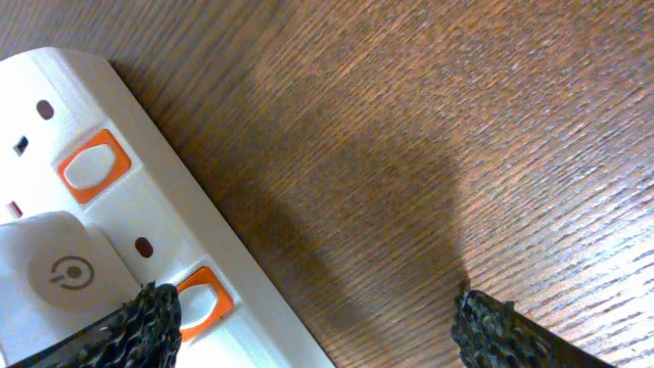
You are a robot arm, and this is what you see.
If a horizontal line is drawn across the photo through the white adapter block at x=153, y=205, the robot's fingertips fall below it.
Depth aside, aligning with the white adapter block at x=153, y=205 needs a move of 0.05 m left and 0.02 m up.
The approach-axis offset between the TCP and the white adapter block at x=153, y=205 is 0.02 m.
